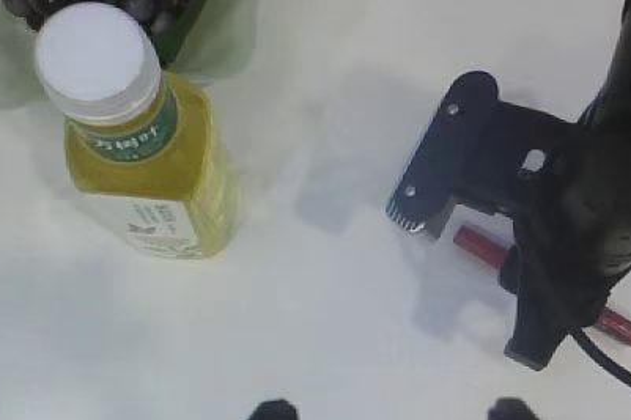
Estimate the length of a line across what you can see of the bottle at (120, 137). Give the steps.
True size ≈ 6.5 cm
Endpoints: (66, 155), (209, 108)
Size in pixels = √((209 - 66)² + (155 - 108)²) = 151 px
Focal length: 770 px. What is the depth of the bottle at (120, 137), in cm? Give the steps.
Depth = focal length × true size / size in pixels = 770 × 6.5 / 151 = 33.1 cm
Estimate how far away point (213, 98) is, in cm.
49.1
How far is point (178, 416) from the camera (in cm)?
44.5
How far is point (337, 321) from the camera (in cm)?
46.5
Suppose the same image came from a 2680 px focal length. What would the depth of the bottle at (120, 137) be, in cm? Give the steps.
Depth = focal length × true size / size in pixels = 2680 × 6.5 / 151 = 115.4 cm
